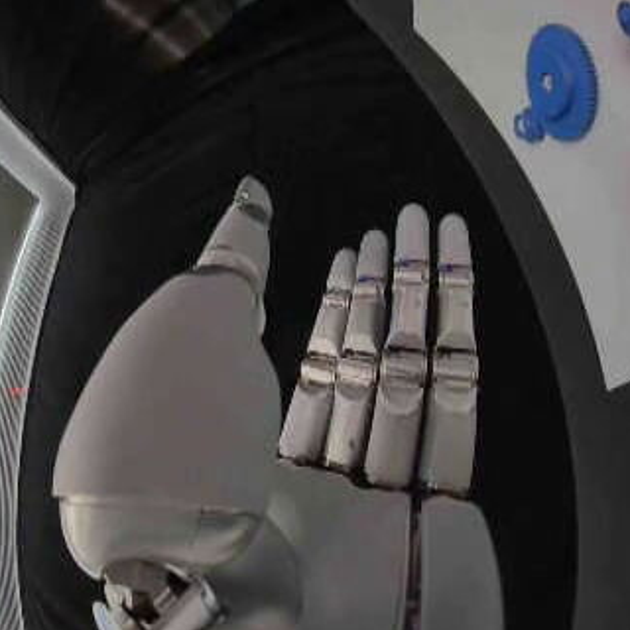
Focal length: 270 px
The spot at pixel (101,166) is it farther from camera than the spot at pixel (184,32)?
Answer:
Yes
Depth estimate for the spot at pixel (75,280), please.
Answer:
101.4 cm
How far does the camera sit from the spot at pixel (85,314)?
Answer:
94.1 cm
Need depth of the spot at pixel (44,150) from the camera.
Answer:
91.3 cm
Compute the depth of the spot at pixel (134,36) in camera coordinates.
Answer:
73.5 cm
